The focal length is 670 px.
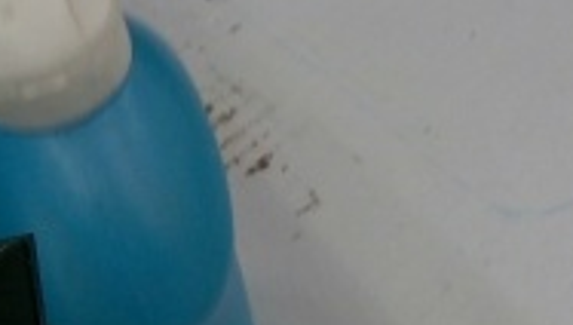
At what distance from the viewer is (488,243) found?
0.298 metres

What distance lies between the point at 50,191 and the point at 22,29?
30 millimetres

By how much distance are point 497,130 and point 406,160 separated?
0.166ft

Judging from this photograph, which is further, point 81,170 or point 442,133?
point 442,133

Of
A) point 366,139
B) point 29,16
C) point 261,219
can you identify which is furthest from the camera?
point 366,139

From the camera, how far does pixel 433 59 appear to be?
364 millimetres

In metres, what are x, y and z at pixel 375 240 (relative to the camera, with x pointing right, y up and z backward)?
(0.040, -0.036, -0.302)

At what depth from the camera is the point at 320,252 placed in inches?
11.78

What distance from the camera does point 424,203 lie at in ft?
1.023

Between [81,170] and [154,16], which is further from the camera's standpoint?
[154,16]

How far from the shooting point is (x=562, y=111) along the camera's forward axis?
34.0 centimetres

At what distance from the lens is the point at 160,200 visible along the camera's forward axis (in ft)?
0.422

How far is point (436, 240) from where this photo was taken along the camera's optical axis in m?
0.300

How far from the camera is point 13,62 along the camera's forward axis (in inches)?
4.38

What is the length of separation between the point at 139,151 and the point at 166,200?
0.035ft

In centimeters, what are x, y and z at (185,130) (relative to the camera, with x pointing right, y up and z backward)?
(-2.0, 0.6, -13.6)

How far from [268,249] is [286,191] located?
0.106 feet

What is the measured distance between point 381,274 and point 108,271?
0.184m

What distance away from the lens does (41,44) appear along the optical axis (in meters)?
0.112

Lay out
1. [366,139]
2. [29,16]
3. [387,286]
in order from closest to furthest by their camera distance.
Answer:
[29,16], [387,286], [366,139]

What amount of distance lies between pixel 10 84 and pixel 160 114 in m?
0.029

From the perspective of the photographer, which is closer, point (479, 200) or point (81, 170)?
point (81, 170)

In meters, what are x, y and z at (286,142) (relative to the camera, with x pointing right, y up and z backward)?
(0.000, 0.009, -0.336)
